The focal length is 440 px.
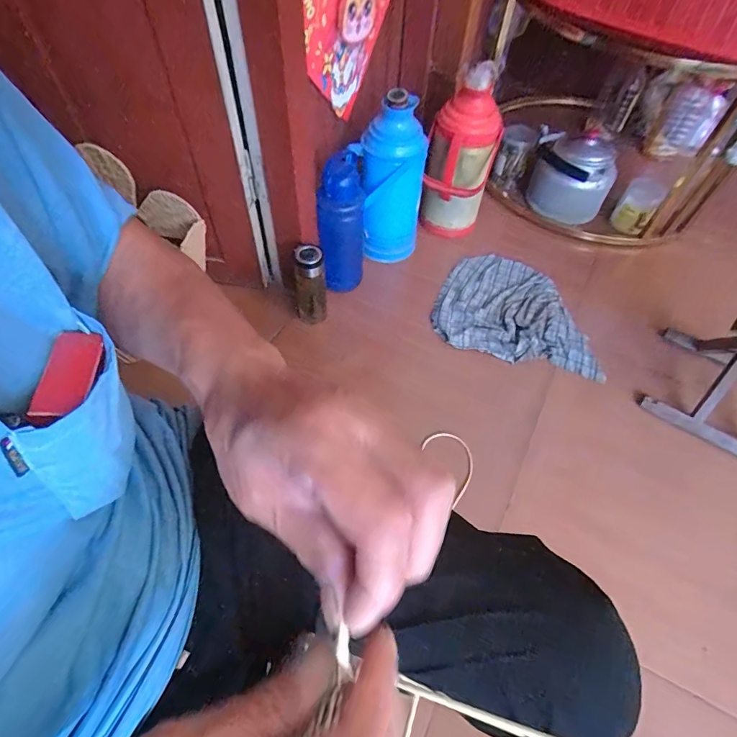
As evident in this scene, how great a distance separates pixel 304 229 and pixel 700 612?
97.8cm

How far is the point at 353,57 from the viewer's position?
0.873 metres

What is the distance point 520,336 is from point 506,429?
0.230 m

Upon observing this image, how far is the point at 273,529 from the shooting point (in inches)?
7.98

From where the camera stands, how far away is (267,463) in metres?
0.194

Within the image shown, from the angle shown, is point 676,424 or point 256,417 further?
point 676,424

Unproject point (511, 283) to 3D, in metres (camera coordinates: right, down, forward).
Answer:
(0.362, -0.216, 1.119)

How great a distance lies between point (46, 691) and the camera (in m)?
0.232

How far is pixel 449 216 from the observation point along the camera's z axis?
3.771ft

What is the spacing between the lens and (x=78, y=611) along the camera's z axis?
0.829 feet

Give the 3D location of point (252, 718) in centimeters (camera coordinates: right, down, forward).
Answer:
(-4.5, 13.5, 17.0)

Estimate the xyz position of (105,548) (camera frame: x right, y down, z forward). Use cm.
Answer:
(-16.4, 11.2, 27.5)

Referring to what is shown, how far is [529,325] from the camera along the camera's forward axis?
104.8 cm

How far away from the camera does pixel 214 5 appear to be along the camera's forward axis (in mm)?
614

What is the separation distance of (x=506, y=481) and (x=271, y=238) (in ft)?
2.254

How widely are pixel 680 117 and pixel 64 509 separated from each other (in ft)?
6.247

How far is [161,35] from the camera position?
631 millimetres

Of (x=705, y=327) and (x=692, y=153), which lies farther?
(x=692, y=153)

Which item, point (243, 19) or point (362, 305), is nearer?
point (243, 19)

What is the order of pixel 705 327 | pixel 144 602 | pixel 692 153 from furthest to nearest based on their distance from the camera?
pixel 692 153 > pixel 705 327 > pixel 144 602

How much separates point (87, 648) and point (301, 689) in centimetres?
14.9

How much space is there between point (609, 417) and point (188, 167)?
952mm

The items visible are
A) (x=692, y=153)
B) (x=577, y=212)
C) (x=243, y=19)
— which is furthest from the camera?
(x=692, y=153)
